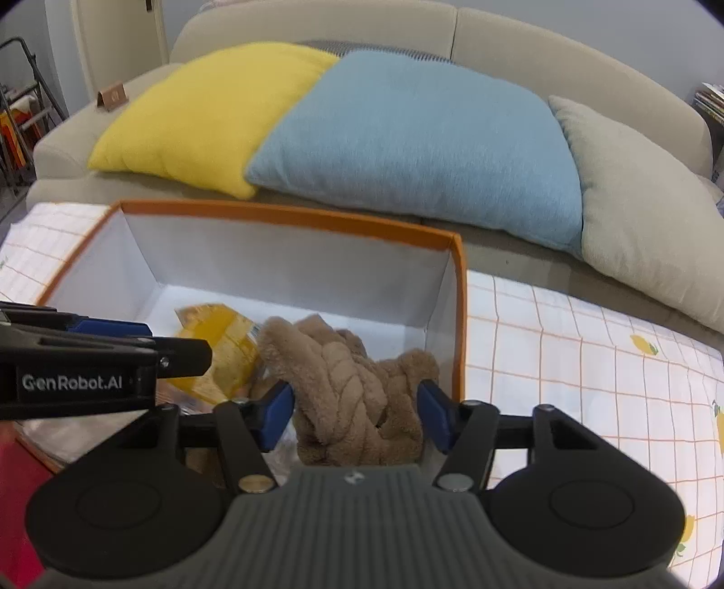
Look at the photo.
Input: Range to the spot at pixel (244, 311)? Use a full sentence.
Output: Looking through the camera, the spot at pixel (244, 311) is about 0.310 m away.
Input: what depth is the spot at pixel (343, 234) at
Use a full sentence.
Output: Seen from the camera, the spot at pixel (343, 234) lies at a depth of 0.236 m.
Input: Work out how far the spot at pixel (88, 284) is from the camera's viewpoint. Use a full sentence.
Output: The spot at pixel (88, 284) appears at a camera distance of 0.223 m.
